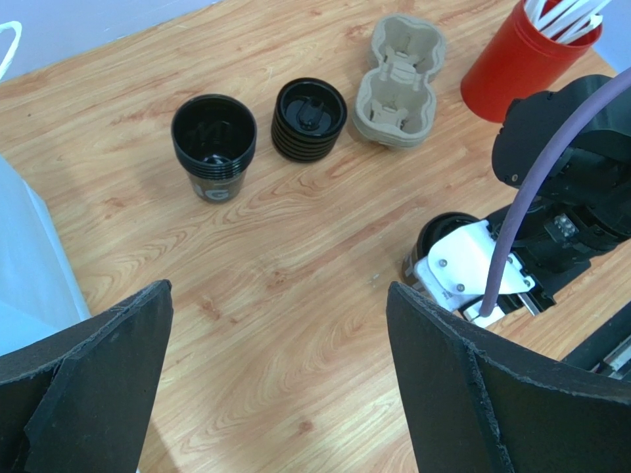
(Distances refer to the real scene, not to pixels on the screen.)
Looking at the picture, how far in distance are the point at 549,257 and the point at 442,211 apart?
28.5 centimetres

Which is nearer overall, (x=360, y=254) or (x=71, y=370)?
(x=71, y=370)

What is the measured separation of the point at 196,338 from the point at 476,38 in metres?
0.657

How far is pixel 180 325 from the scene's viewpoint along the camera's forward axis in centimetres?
48.2

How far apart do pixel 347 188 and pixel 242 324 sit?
23.0cm

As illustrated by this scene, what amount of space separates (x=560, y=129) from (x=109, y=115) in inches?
21.28

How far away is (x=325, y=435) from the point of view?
47.1 cm

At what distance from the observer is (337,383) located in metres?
0.493

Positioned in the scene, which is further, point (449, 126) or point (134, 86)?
point (449, 126)

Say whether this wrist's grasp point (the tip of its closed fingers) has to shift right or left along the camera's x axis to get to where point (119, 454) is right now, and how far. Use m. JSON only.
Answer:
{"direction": "left", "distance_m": 0.033}

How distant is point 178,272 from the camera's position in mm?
503

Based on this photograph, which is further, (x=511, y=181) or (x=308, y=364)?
(x=308, y=364)

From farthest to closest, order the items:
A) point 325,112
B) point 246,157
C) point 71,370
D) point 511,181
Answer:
point 325,112 > point 246,157 > point 511,181 > point 71,370

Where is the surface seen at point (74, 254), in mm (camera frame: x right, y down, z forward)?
(-289, 22, 486)

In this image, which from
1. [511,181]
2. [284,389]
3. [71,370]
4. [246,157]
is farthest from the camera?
[284,389]

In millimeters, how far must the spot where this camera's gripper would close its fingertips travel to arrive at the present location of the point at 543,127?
187

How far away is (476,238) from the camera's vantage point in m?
0.305

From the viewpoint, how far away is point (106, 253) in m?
0.495

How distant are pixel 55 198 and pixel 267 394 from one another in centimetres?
35.3

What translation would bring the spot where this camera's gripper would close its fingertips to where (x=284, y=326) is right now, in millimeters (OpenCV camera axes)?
(-25, 87, 357)

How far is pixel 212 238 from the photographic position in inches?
20.73

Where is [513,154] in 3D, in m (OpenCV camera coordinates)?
(0.117, -0.049, 0.263)

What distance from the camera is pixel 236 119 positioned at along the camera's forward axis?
1.556 ft

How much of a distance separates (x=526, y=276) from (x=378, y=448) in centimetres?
27.1

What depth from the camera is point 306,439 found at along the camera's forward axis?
1.528ft

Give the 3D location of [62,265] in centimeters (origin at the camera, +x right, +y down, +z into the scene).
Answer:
(-26.9, 3.1, 43.1)

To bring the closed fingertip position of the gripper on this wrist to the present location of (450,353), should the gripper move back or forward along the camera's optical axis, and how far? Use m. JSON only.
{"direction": "back", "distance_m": 0.053}
